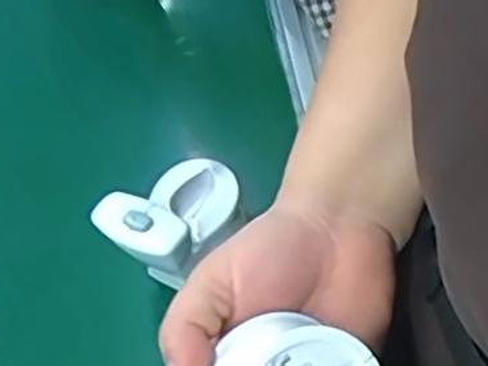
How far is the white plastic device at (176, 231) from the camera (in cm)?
58.0
